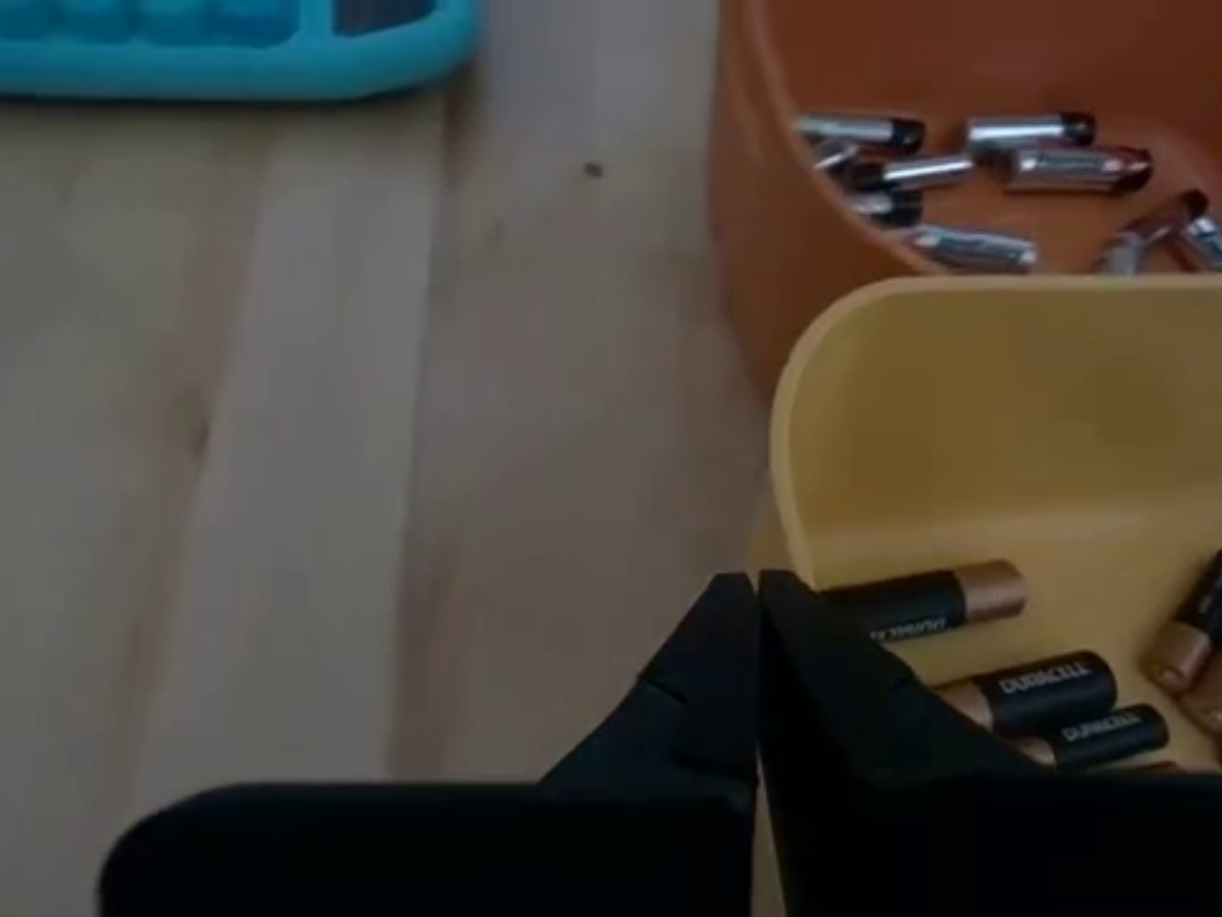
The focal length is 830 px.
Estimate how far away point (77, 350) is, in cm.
19.2
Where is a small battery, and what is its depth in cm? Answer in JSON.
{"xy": [1050, 691], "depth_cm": 17.6}
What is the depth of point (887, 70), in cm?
26.1
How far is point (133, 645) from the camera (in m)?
0.165
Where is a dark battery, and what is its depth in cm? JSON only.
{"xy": [1174, 661], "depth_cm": 18.6}
